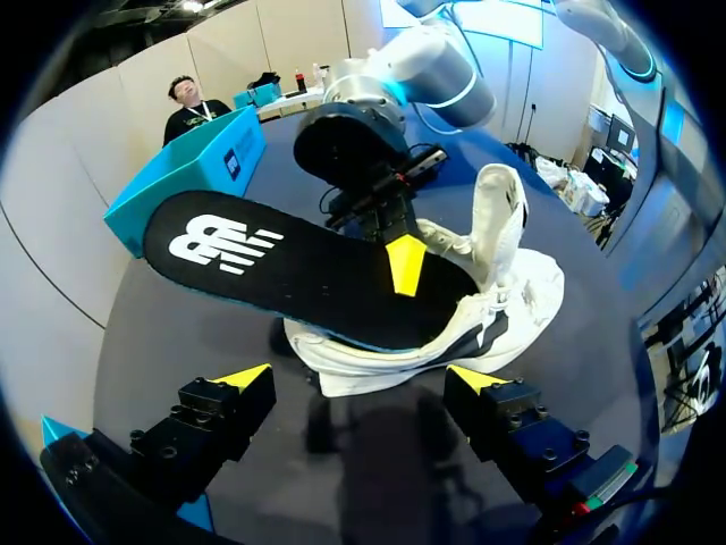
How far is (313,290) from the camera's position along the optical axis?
0.122 meters

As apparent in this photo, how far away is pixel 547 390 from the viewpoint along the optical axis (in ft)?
0.576

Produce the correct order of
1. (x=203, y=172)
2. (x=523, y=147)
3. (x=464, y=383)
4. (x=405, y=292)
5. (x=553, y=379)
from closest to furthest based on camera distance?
(x=464, y=383)
(x=405, y=292)
(x=553, y=379)
(x=203, y=172)
(x=523, y=147)

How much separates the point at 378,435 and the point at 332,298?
5.68 inches

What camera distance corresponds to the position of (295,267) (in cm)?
12.1

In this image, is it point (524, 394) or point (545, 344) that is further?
point (545, 344)

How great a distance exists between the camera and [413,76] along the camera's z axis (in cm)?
21.0

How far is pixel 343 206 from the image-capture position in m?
0.220

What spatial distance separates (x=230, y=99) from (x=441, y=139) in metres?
2.344

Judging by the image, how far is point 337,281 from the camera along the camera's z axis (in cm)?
13.3

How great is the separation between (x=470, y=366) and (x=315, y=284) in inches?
6.21

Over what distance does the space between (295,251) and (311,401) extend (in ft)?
0.509

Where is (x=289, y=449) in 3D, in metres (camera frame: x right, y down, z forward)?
(-0.067, 0.161, 0.177)

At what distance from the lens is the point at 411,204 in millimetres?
180

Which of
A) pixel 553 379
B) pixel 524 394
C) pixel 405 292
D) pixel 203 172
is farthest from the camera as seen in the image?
pixel 203 172

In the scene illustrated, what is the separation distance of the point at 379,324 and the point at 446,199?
29.3 cm

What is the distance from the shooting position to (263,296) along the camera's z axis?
106 mm

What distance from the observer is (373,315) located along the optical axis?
0.140 metres

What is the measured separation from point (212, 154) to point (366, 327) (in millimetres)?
377

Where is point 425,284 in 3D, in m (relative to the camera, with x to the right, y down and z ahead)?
(0.048, 0.005, 0.171)

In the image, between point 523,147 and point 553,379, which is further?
point 523,147

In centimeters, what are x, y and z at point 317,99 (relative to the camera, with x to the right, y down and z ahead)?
(-30.0, -122.5, 129.2)

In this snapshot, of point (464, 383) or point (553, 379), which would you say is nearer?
point (464, 383)
